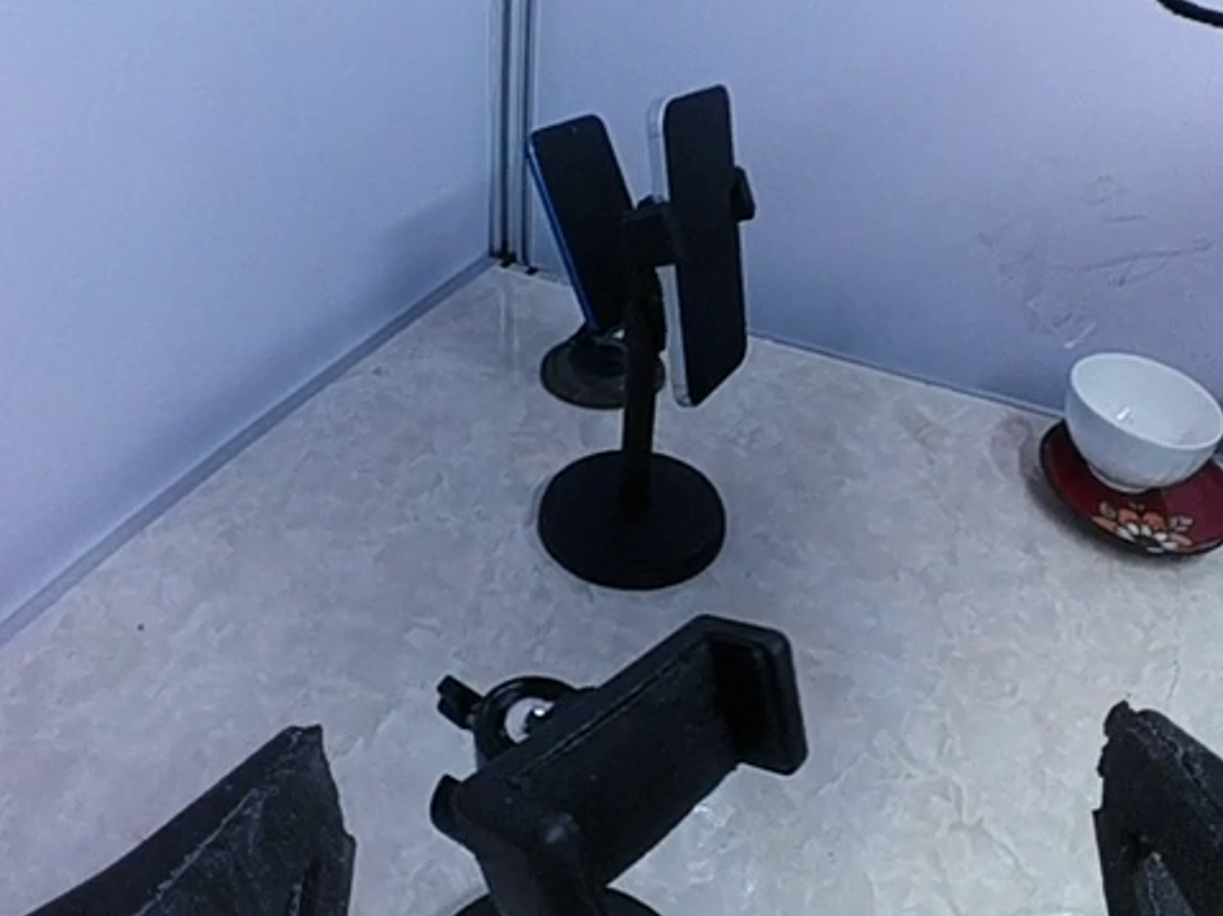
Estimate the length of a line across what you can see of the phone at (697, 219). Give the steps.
Real size ≈ 14.3 cm
Endpoints: (688, 95), (710, 391)
Apparent size = sqrt((710 - 688)^2 + (391 - 95)^2) = 297 px
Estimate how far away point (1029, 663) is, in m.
0.464
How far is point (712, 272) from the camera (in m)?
0.429
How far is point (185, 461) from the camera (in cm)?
54.4
